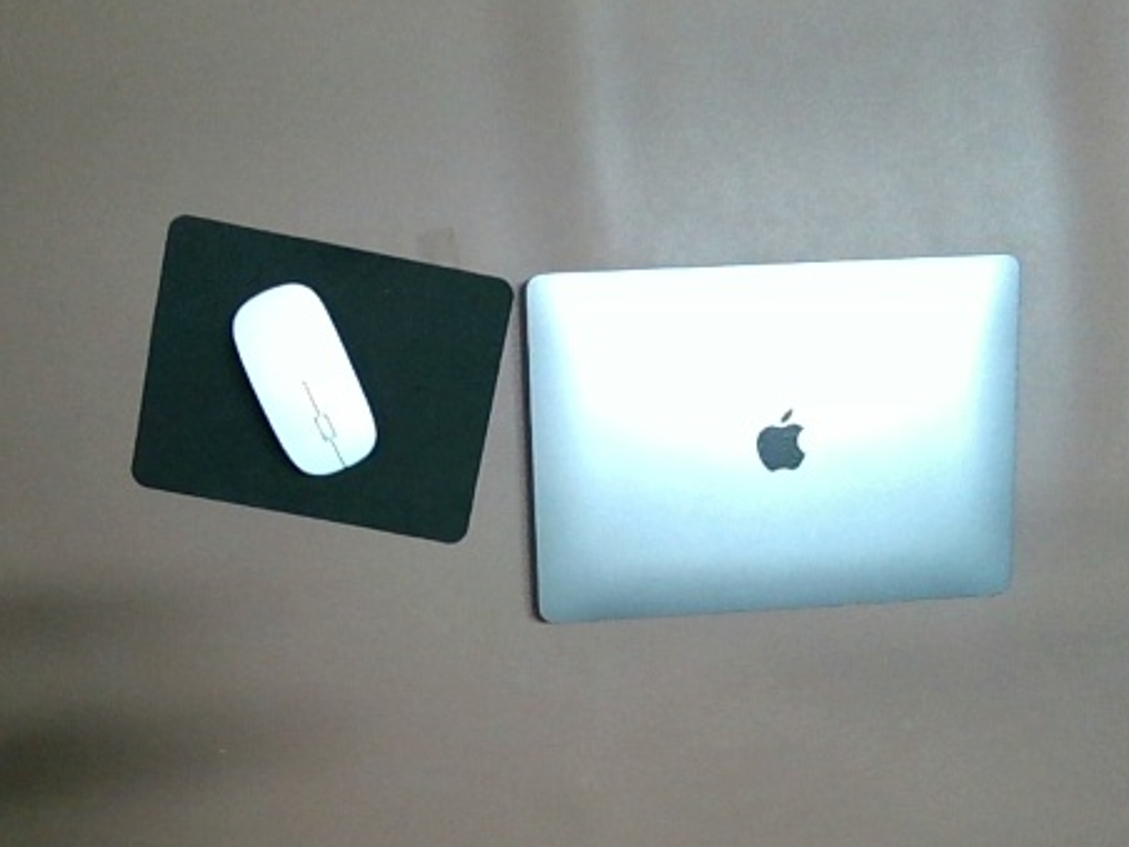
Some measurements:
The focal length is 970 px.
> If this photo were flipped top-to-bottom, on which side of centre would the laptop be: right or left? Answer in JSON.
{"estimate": "right"}
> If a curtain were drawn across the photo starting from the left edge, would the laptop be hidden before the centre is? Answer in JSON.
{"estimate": "no"}
